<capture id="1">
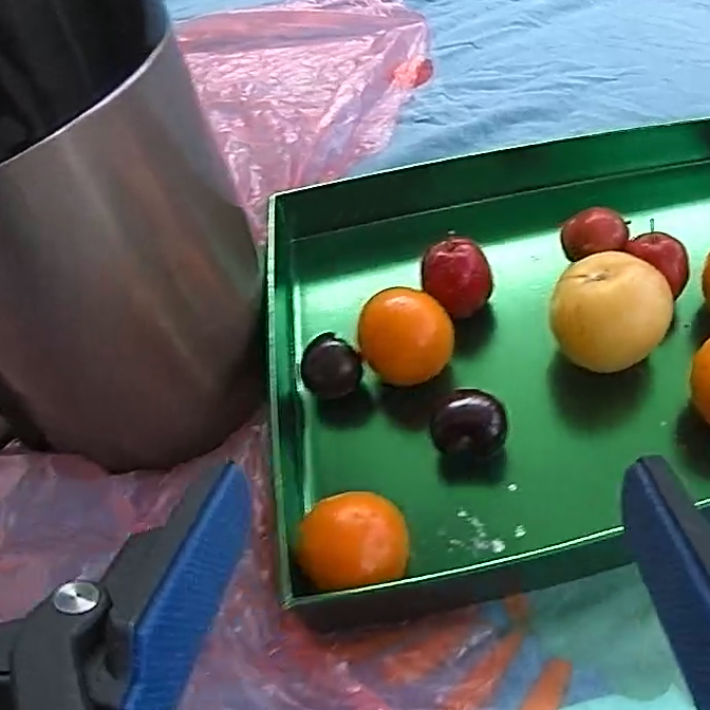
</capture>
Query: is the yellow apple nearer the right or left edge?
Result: right
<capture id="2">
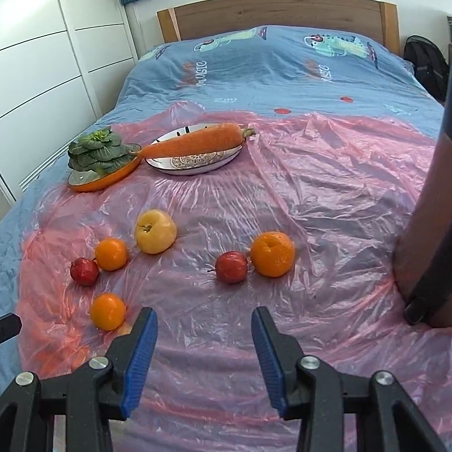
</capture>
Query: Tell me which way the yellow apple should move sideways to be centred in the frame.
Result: right
